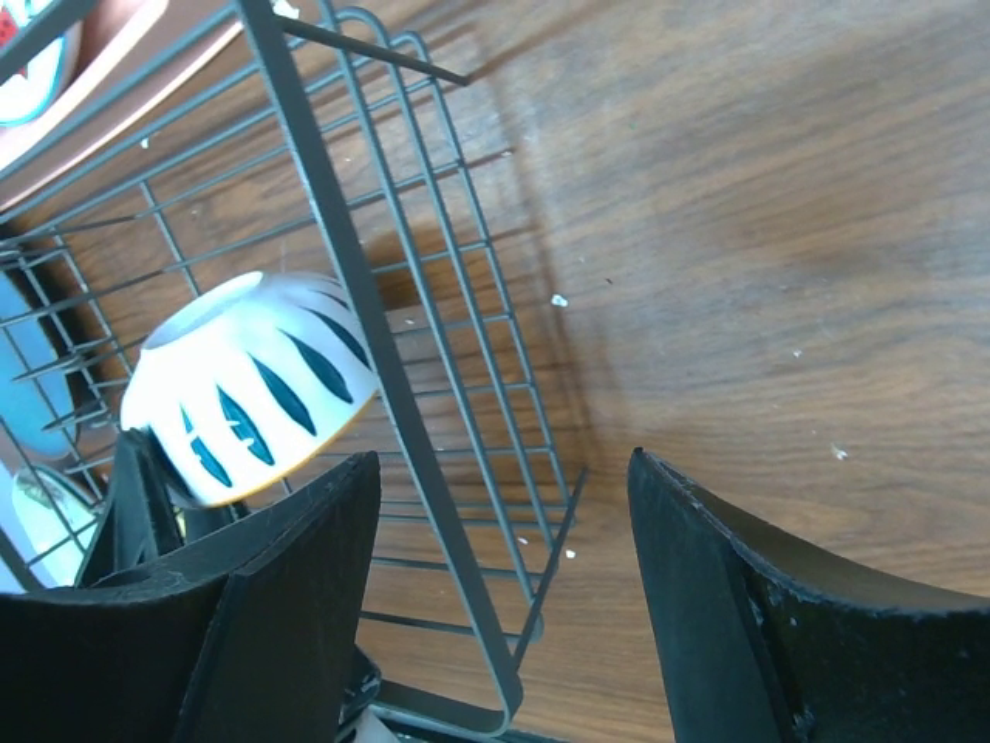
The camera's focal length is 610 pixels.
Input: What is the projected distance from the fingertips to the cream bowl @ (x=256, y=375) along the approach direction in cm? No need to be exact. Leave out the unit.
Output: 5
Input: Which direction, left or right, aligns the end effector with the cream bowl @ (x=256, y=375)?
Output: left
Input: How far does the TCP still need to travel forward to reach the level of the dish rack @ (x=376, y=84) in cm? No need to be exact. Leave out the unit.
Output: 17
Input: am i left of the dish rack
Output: No.
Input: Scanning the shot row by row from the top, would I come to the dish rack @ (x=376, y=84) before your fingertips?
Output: Yes.
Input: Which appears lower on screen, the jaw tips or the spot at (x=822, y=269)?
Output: The jaw tips.
